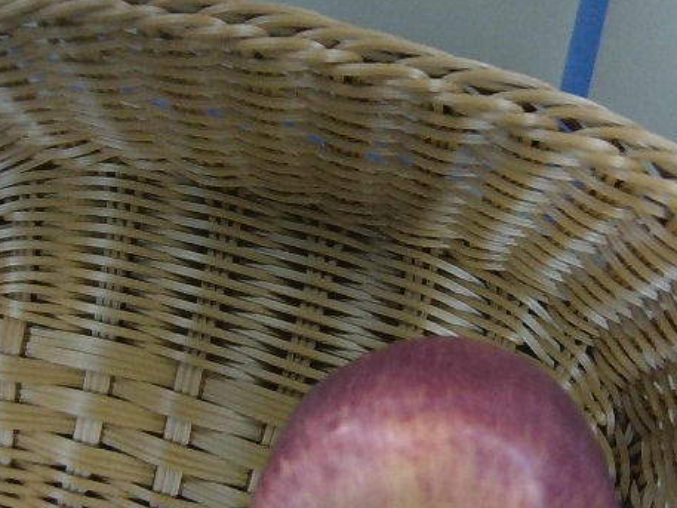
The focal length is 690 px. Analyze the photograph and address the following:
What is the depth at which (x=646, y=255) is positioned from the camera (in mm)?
186

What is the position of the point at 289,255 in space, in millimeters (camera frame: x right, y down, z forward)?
(-16, 1, 232)

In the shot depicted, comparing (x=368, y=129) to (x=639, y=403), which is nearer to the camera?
(x=368, y=129)

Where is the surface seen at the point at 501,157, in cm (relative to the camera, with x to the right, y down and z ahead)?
(4.5, -2.6, 18.8)

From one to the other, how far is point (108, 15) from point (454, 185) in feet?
0.340

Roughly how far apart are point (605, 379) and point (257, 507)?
13.7 centimetres

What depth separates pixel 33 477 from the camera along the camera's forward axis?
23.5 cm

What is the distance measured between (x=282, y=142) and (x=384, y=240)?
0.049 m

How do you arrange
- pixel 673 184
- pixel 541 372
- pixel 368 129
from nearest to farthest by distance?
pixel 541 372 → pixel 673 184 → pixel 368 129

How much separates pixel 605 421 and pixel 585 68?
0.396 feet

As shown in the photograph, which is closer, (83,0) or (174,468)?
(83,0)

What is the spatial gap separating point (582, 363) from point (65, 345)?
173mm

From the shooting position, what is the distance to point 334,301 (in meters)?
0.229

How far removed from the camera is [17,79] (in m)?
0.208

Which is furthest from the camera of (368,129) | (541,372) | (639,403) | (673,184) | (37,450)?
(37,450)

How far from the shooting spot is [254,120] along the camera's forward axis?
0.676 ft

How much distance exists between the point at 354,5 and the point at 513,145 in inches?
3.72

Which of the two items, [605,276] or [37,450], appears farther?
[37,450]

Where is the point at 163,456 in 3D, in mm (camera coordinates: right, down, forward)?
(-58, 68, 230)

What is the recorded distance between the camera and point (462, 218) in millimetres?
213

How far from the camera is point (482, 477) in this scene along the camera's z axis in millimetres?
121

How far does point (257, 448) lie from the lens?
0.745 ft

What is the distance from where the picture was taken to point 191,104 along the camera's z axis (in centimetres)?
20.6
